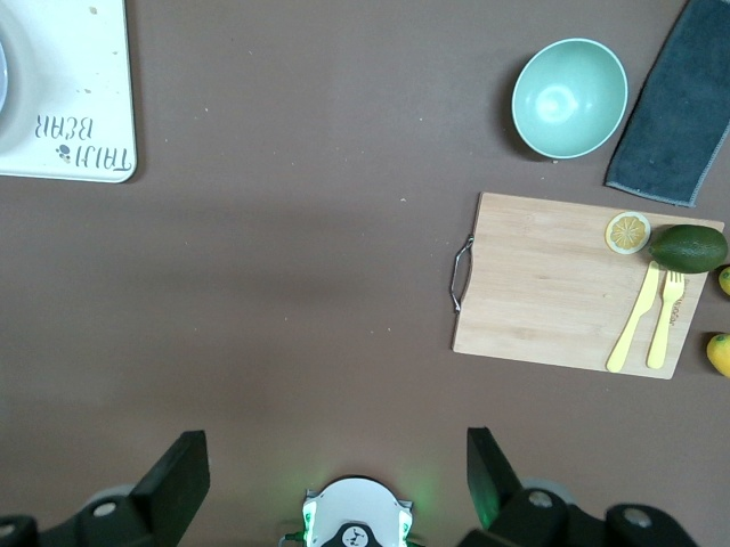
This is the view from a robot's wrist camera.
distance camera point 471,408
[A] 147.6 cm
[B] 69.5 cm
[B] 69.5 cm
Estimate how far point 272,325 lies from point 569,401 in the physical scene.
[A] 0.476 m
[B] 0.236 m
[A] 0.476 m
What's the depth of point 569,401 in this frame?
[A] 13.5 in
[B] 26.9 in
[B] 26.9 in
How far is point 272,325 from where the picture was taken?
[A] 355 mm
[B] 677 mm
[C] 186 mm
[B] 677 mm
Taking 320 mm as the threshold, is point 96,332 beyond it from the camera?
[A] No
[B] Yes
[B] Yes
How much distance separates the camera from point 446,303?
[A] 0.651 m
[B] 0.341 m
[A] 0.651 m
